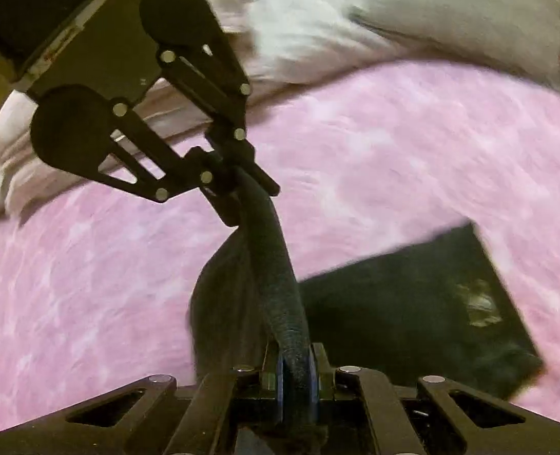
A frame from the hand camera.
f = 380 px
nearer the camera? the point at <406, 220> or the point at <195, 248>
A) the point at <406, 220>
B) the point at <195, 248>
Answer: A)
Roughly how far is the point at <336, 212> from the point at <406, 220> in the actual scene?
A) 9.6 centimeters
B) 6.6 centimeters
Answer: A)
Which would the camera see as farther away: the point at <555, 252> or the point at <319, 24>?
A) the point at <319, 24>
B) the point at <555, 252>
Answer: A)
what depth is the point at <336, 212> at
A) 51.8 centimeters
B) 26.2 centimeters
C) 13.3 centimeters
D) 6.7 centimeters
Answer: A)
Guess how far the point at <401, 275> is from the lens.
A) 75.5 centimeters
B) 40.6 centimeters
Answer: B)
How far apart are the point at <319, 24> and the point at <195, 248> in real space, point to point?
A) 46.6 centimeters
B) 19.0 centimeters
C) 29.8 centimeters
Answer: A)
Does the point at <420, 104> fall at a range of less than 24 centimeters from the camera?
A) No
B) Yes
Answer: A)
Please determine how far apart the point at <401, 275> and the point at <555, 252> are.
A) 19.2 centimeters
B) 41.9 centimeters
C) 13.0 centimeters
D) 28.4 centimeters
Answer: A)
